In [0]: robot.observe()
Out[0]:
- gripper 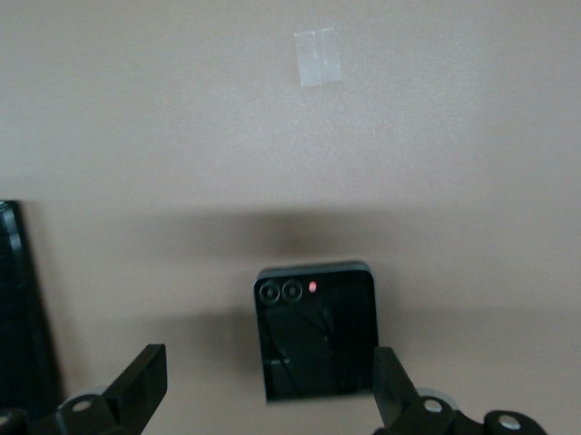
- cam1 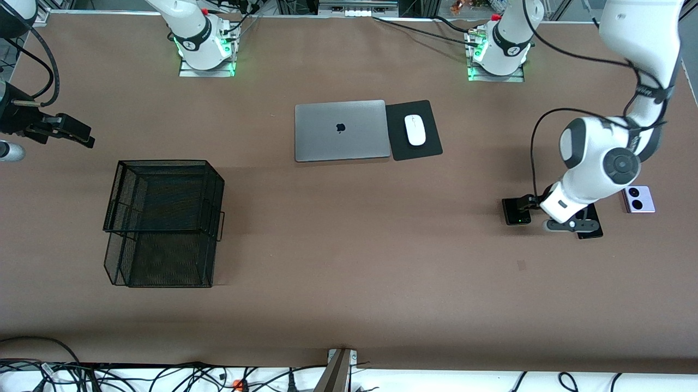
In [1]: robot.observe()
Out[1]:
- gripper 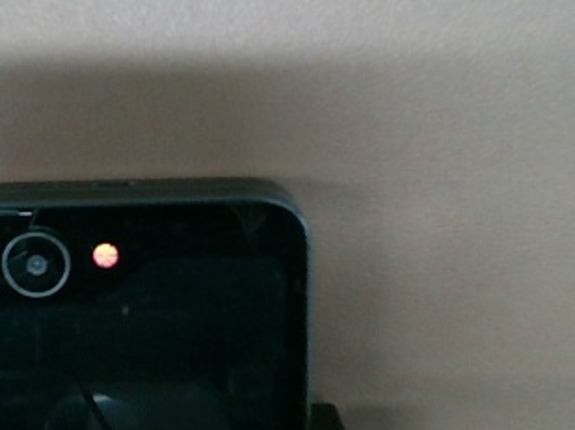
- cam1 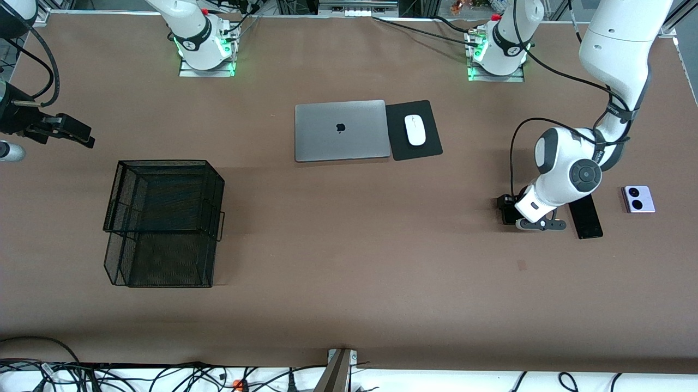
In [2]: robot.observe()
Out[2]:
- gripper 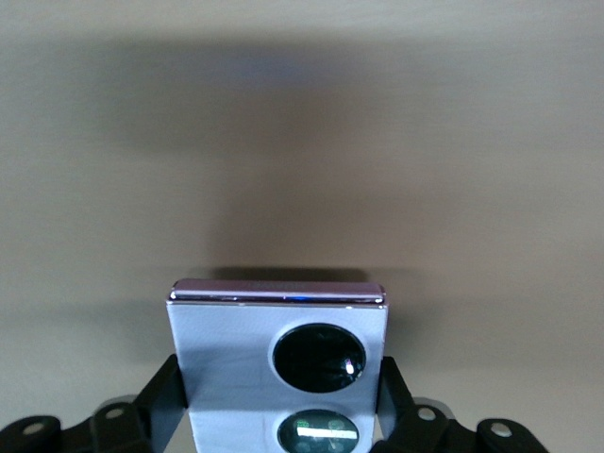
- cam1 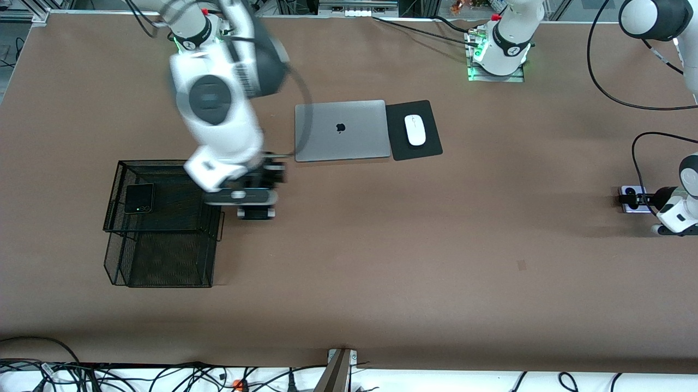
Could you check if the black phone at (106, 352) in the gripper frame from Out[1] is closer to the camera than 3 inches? no
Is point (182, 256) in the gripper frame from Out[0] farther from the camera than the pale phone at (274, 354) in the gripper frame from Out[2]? yes
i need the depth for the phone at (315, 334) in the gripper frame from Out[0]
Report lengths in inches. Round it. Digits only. 8
